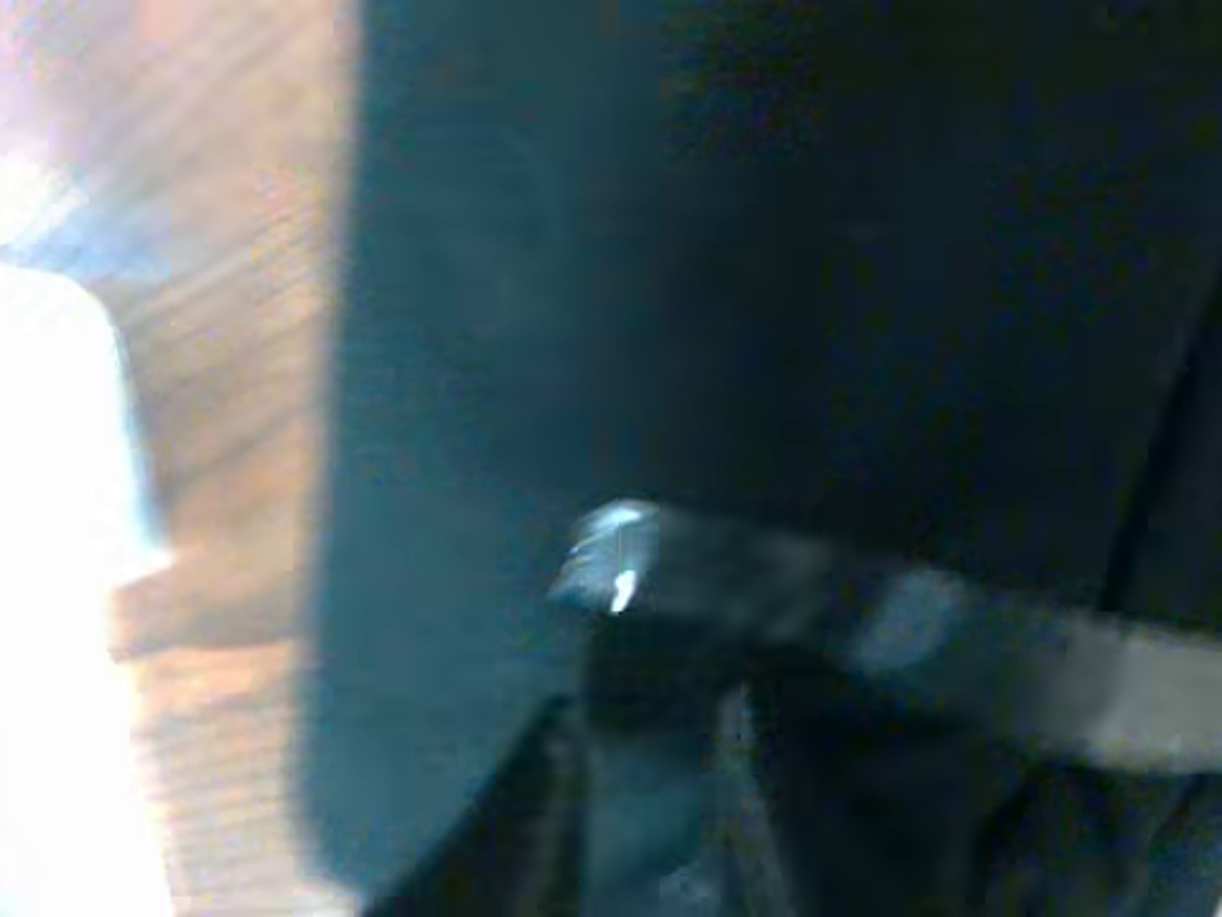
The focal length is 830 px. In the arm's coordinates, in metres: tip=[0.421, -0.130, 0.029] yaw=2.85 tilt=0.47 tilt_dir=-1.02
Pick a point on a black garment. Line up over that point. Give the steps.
Black garment: at (968, 284)
Where the gripper would land: (682, 717)
Offset right in the picture ≈ 0.031 m
Offset up in the picture ≈ 0.055 m
Picture right, in the arm's axes = (cos(yaw), sin(yaw)) = (cos(2.85), sin(2.85)) = (-0.958, 0.287)
Picture up, in the arm's axes = (-sin(yaw), cos(yaw)) = (-0.287, -0.958)
Move = offset right × picture right + offset up × picture up = 0.031 × (-0.958, 0.287) + 0.055 × (-0.287, -0.958) = (-0.045, -0.044) m
Goal = tip + move = (0.421, -0.130) + (-0.045, -0.044) = (0.376, -0.174) m
Length of the move = √((-0.045)² + (-0.044)²) = 0.063 m
Lined up before the move (within 0.02 m)? 0.063 ≥ 0.02, so no
